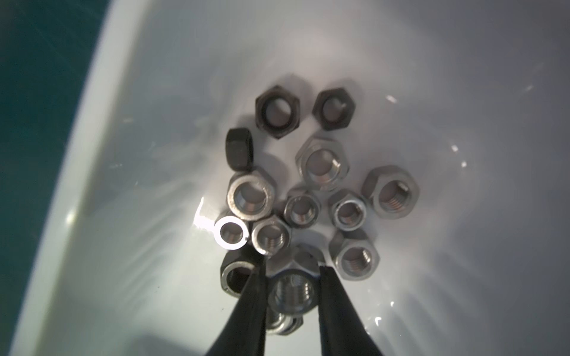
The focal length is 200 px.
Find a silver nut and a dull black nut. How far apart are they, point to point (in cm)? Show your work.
Silver nut: at (390, 189), depth ≈ 11.0 cm
Dull black nut: at (238, 138), depth ≈ 9.1 cm
Difference in the image plane ≈ 8.3 cm
Depth difference = 11.0 - 9.1 = 1.9 cm
Distance = √(difference in the image plane² + depth difference²) = √(8.3² + 1.9²) = 8.5 cm
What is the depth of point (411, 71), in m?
0.098
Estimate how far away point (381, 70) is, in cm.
9.7
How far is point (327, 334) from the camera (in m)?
0.069
